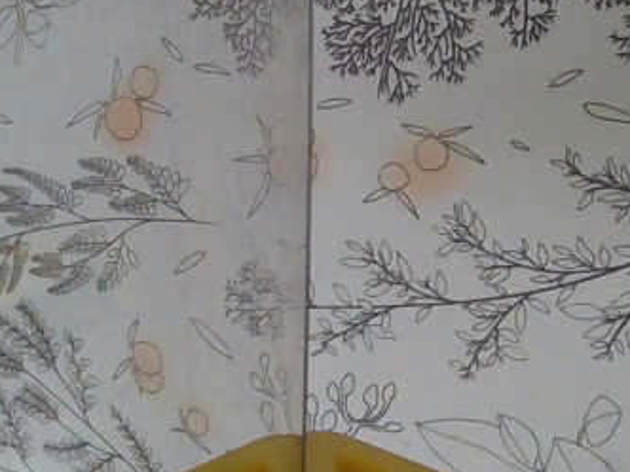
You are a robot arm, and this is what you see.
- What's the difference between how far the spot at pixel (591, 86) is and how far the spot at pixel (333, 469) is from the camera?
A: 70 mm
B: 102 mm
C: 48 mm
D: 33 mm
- C
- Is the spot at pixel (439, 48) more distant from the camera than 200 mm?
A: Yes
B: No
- B
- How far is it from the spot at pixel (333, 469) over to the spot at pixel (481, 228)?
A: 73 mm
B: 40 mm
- A
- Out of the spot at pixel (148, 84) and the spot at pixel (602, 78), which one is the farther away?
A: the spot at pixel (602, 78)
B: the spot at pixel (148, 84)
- B
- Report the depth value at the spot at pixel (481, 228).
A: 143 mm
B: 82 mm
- A
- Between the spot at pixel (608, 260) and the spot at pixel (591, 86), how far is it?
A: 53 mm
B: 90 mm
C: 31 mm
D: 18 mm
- C
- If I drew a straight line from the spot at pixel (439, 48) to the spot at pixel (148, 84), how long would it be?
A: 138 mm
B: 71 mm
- B
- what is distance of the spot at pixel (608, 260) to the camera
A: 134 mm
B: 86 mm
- A
